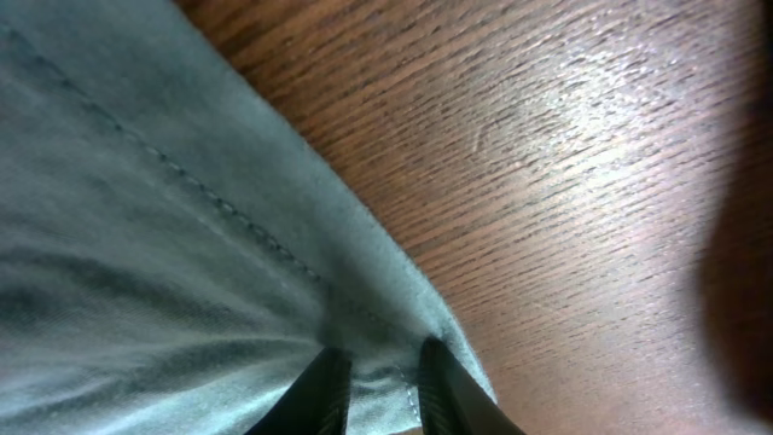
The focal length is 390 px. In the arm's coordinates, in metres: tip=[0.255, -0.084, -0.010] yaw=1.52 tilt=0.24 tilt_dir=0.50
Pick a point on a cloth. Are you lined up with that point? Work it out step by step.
Cloth: pixel (202, 261)
Where the gripper would land: (382, 360)
Offset right in the image ≈ -0.033 m
Offset up in the image ≈ 0.035 m
Image right, in the arm's axes = (cos(yaw), sin(yaw)) = (cos(1.52), sin(1.52)) = (0.051, 0.999)
Image up, in the arm's axes = (-sin(yaw), cos(yaw)) = (-0.999, 0.051)
Move = offset right × image right + offset up × image up = -0.033 × (0.051, 0.999) + 0.035 × (-0.999, 0.051) = (-0.037, -0.031) m
Goal = tip + move = (0.255, -0.084) + (-0.037, -0.031) = (0.218, -0.115) m
Length of the move = √((-0.037)² + (-0.031)²) = 0.048 m
Lined up (within 0.02 m)? 0.048 ≥ 0.02, so no
